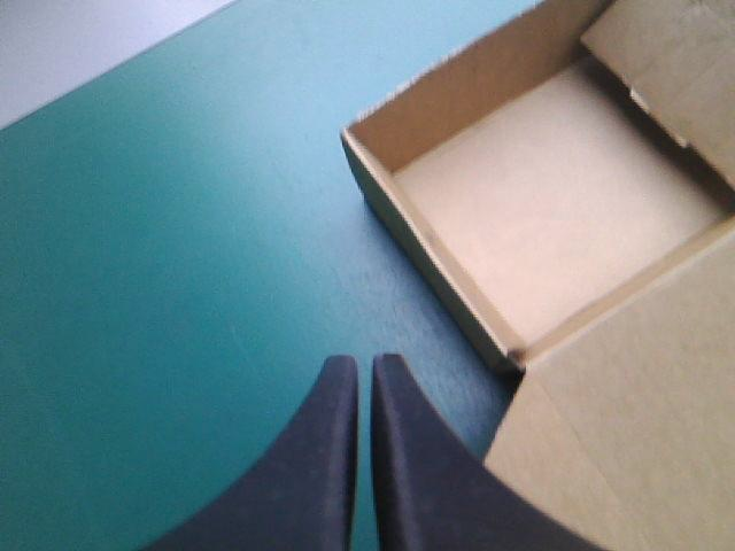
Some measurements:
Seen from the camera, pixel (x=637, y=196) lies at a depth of 0.426 m.
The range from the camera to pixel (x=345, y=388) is 0.099 m.
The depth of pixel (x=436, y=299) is 0.425 m.
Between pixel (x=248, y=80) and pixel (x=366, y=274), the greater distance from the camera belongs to pixel (x=248, y=80).
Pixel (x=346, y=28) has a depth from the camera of 0.522 m.
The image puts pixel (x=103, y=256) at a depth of 0.477 m.
